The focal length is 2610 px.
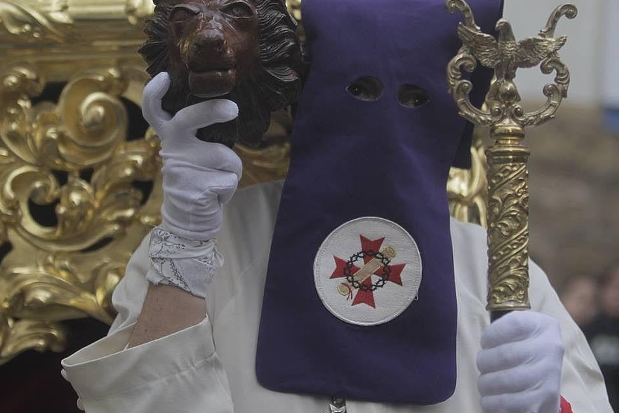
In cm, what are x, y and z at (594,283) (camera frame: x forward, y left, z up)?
(1061, -116, -31)

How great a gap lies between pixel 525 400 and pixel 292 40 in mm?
645

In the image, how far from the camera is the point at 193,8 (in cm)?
341

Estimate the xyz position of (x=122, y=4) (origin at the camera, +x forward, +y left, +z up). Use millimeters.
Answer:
(4159, 297, 321)

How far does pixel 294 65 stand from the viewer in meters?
3.68

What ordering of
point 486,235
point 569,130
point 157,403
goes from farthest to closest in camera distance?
point 569,130
point 486,235
point 157,403

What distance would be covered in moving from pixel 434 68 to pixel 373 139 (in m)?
0.15

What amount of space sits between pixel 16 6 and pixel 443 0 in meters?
0.75

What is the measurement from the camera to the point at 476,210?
4.29 m

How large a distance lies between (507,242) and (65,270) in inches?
45.5

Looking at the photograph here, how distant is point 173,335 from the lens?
3.42 meters

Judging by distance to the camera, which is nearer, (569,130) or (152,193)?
(152,193)

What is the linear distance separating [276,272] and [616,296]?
6021 millimetres

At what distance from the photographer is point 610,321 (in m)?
9.58

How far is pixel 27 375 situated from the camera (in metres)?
4.36

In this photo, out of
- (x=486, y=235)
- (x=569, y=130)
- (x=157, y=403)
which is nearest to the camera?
(x=157, y=403)

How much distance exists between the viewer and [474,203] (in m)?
4.28

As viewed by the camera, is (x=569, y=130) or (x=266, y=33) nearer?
(x=266, y=33)

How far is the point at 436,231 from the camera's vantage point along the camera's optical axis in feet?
12.4

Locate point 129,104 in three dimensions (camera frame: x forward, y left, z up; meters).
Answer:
(4.40, 0.30, 0.17)

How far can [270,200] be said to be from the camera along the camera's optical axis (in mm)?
3959

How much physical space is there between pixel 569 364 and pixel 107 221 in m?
0.87
